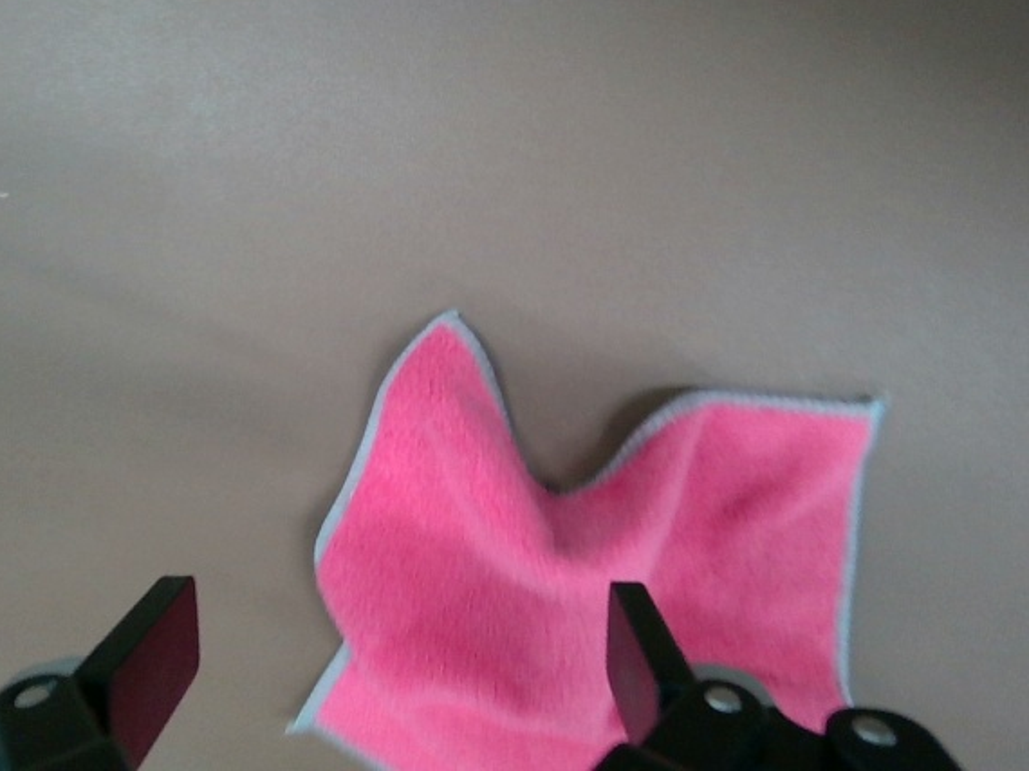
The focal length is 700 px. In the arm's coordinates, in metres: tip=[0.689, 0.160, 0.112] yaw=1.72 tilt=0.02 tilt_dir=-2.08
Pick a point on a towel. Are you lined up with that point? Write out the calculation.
Towel: pixel (464, 573)
Where the gripper would land: (428, 471)
Gap right in the picture ≈ 0.012 m
Gap up in the picture ≈ -0.039 m
Picture right, in the arm's axes = (cos(yaw), sin(yaw)) = (cos(1.72), sin(1.72)) = (-0.149, 0.989)
Picture up, in the arm's axes = (-sin(yaw), cos(yaw)) = (-0.989, -0.149)
Move = gap right · picture right + gap up · picture up = 0.012 · (-0.149, 0.989) + (-0.039) · (-0.989, -0.149) = (0.037, 0.018) m
Target = tip + move = (0.689, 0.160) + (0.037, 0.018) = (0.726, 0.178) m
Distance to move = √(0.037² + 0.018²) = 0.041 m
Lined up (within 0.02 m)? 0.041 ≥ 0.02, so no
